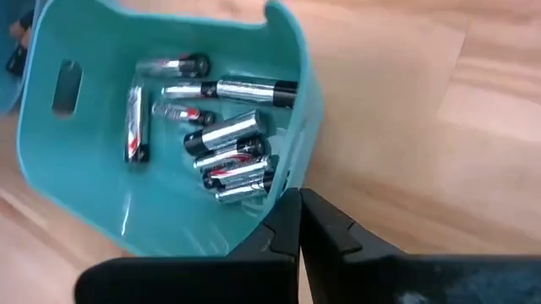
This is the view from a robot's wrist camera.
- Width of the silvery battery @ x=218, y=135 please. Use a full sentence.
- To grasp the silvery battery @ x=218, y=135, the gripper must open about 1.4 centimeters.
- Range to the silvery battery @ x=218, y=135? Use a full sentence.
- The picture puts the silvery battery @ x=218, y=135 at a depth of 15.9 centimeters.
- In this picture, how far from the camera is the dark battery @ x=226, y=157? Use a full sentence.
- The scene depth at the dark battery @ x=226, y=157 is 16.0 centimeters.
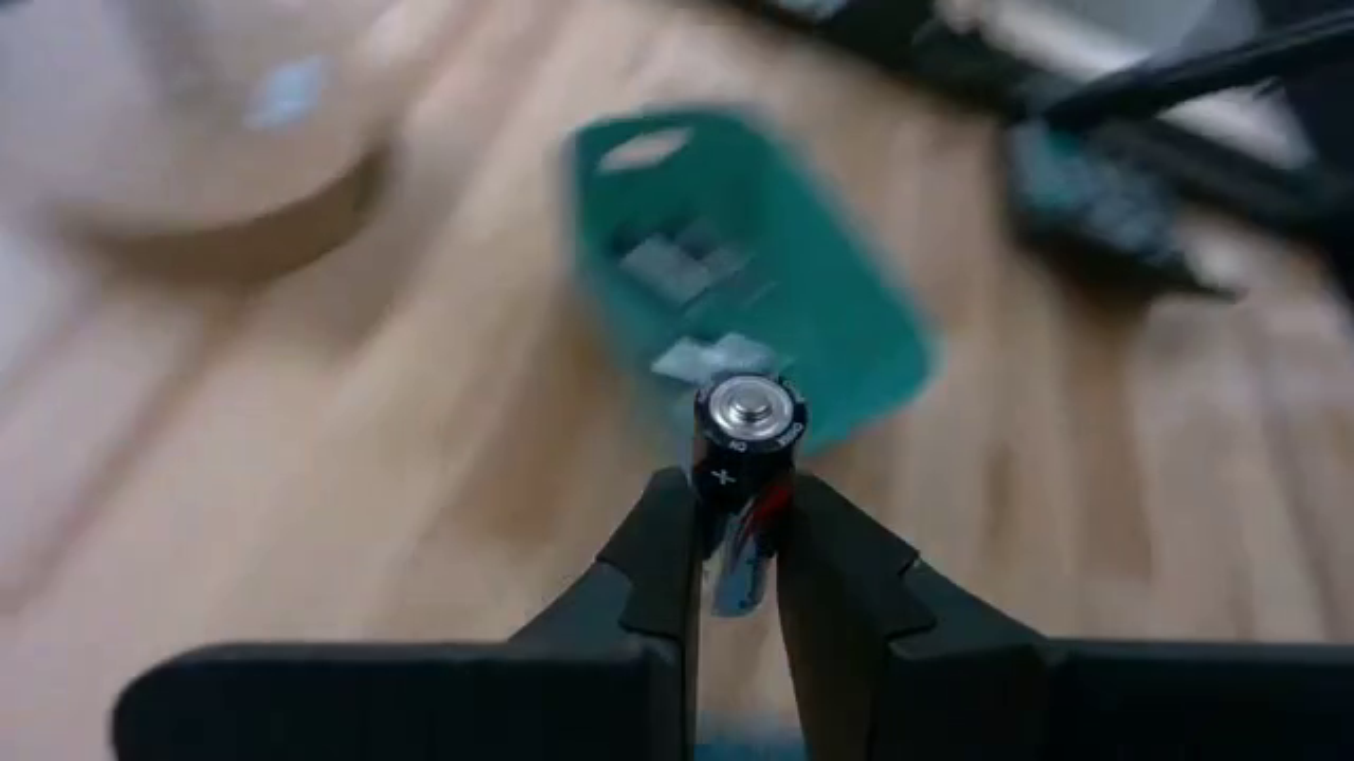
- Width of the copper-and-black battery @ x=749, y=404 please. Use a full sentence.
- To grasp the copper-and-black battery @ x=749, y=404, the gripper must open about 1.3 centimeters.
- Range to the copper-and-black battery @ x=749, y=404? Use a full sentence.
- The picture puts the copper-and-black battery @ x=749, y=404 at a depth of 8.9 centimeters.
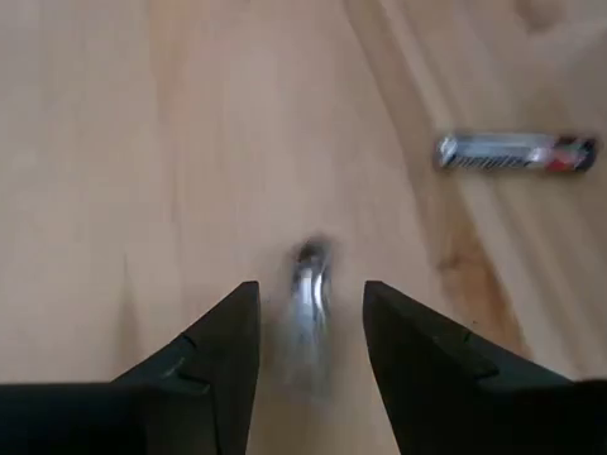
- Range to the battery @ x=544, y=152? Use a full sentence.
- The picture puts the battery @ x=544, y=152 at a depth of 11.9 centimeters.
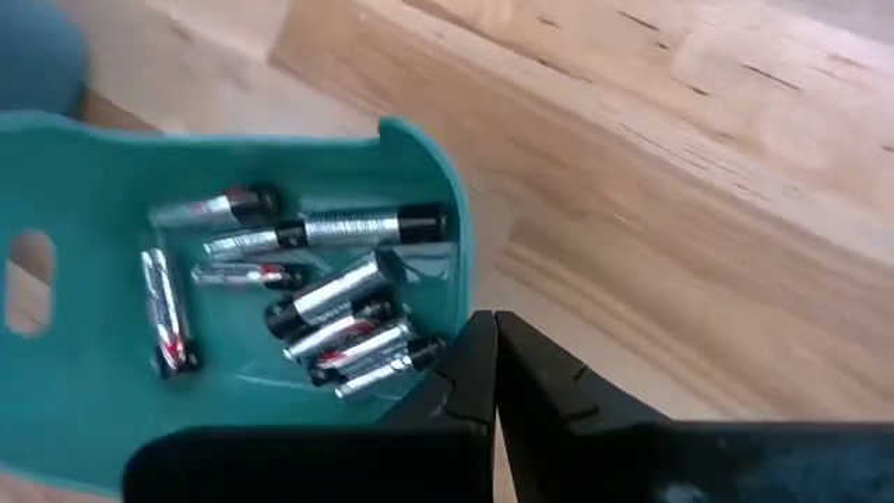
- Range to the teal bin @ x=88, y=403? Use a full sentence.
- The picture puts the teal bin @ x=88, y=403 at a depth of 16.6 centimeters.
